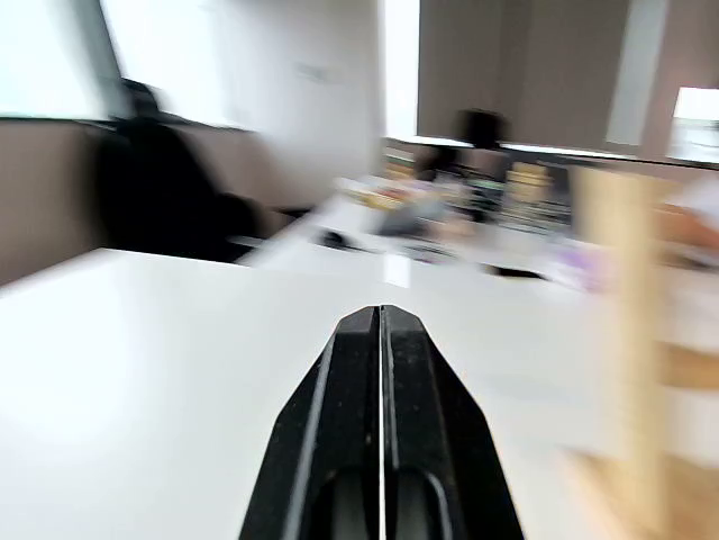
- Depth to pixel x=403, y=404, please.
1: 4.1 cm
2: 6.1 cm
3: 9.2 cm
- 2
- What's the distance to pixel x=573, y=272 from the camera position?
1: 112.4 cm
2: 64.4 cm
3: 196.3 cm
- 2
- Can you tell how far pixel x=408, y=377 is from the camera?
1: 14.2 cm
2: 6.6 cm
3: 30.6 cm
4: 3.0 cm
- 2
